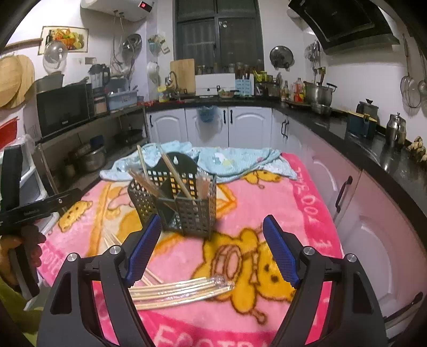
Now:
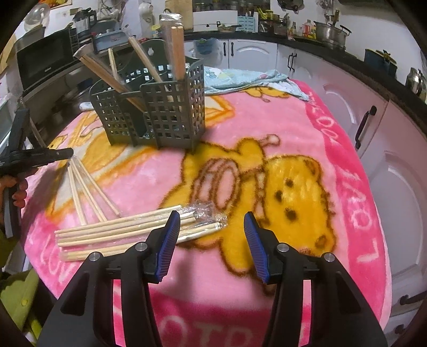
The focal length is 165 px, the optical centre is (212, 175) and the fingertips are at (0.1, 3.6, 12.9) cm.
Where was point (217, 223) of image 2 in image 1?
[228, 286]
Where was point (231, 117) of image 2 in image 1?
[234, 208]
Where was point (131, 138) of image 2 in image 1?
[162, 226]
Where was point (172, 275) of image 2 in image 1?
[202, 316]
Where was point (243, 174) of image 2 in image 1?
[244, 255]
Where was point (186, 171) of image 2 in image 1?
[206, 253]
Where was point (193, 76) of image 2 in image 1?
[211, 193]
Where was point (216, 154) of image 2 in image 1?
[225, 242]
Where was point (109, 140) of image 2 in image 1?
[142, 223]
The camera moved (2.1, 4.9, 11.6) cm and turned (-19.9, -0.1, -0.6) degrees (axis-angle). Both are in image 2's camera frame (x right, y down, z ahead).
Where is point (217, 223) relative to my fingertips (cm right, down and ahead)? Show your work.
Same point in image 1: (228, 286)
Lens distortion: too large to triangulate
Estimated depth ≈ 16.0 cm
Right of the camera ≈ 0.5 cm
Down from the camera ≈ 4.9 cm
From the fingertips = (right, down, depth) − fingertips = (0.5, 4.9, 16.0) − (0.1, 3.6, 12.9) = (0.4, 1.3, 3.1) cm
Would closing now pinch that exact spot? no
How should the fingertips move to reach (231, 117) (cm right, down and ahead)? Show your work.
Same point in image 1: (234, 208)
Lens distortion: too large to triangulate
Estimated depth ≈ 29.4 cm
Right of the camera ≈ 3.7 cm
Down from the camera ≈ -10.8 cm
From the fingertips = (right, down, depth) − fingertips = (3.7, -10.8, 29.4) − (0.1, 3.6, 12.9) = (3.6, -14.4, 16.5) cm
Would closing now pinch that exact spot? no
